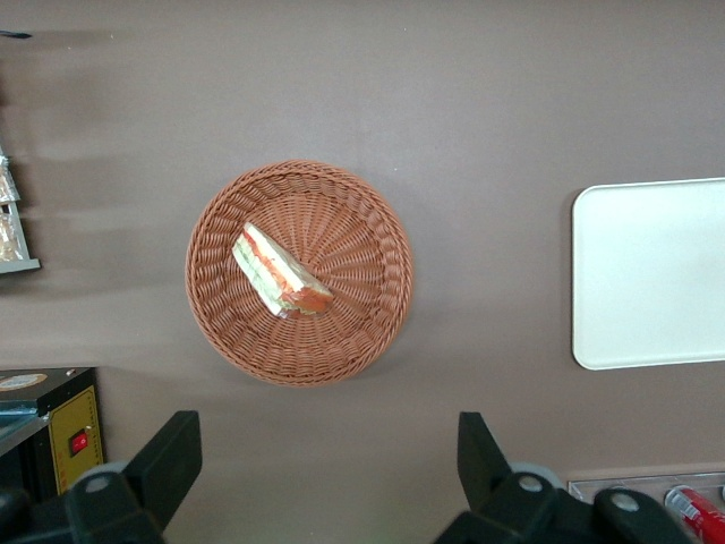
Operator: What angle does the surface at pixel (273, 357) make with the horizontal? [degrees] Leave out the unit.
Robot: 51
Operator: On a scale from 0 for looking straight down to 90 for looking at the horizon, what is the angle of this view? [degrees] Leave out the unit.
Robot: 7
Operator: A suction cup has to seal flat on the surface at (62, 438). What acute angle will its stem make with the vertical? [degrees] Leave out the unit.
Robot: 89
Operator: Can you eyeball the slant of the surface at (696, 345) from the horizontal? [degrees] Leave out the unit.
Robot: 0
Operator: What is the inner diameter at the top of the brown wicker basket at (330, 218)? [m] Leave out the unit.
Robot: 0.275
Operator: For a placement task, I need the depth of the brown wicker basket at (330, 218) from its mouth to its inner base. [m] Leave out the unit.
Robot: 0.044
